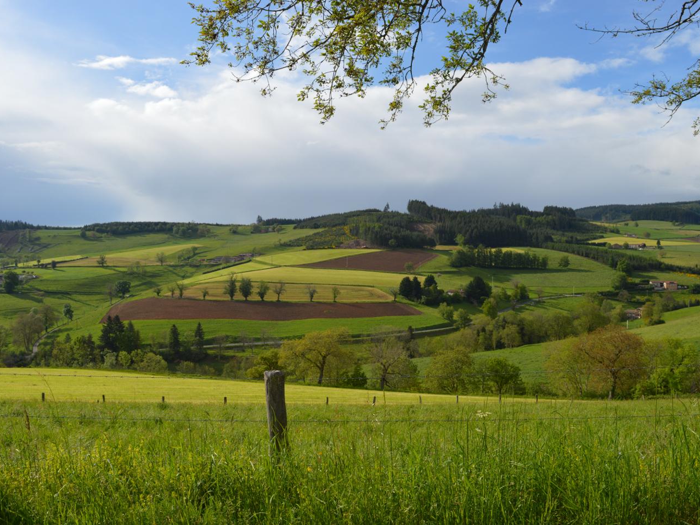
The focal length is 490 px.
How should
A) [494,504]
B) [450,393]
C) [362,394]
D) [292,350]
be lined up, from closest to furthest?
[494,504]
[362,394]
[450,393]
[292,350]

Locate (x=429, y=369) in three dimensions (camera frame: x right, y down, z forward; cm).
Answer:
(883, 1196, 5415)

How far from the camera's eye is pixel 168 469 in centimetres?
379

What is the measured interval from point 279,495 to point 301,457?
26.0 inches

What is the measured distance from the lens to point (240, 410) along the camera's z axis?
15321mm

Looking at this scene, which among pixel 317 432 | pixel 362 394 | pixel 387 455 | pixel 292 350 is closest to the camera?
pixel 387 455

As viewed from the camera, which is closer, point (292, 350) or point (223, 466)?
point (223, 466)

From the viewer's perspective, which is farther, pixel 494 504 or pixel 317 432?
pixel 317 432

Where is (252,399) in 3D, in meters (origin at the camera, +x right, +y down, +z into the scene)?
(-5.03, 7.05, 24.90)

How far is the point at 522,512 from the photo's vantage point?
338 centimetres

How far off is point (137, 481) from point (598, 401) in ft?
66.7

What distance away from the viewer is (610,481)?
3.47 m

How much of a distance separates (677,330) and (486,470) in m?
79.4

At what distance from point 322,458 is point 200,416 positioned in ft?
36.2

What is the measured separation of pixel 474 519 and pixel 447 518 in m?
0.19

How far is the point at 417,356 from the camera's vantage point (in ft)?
254

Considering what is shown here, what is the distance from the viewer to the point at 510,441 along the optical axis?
4301mm

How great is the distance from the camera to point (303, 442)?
648cm

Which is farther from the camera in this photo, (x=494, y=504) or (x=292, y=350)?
(x=292, y=350)

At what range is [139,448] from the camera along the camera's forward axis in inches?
183

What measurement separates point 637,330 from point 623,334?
35484mm

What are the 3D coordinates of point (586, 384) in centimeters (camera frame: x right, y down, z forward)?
(2106, 1086, 4326)

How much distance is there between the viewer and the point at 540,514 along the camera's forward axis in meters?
3.49
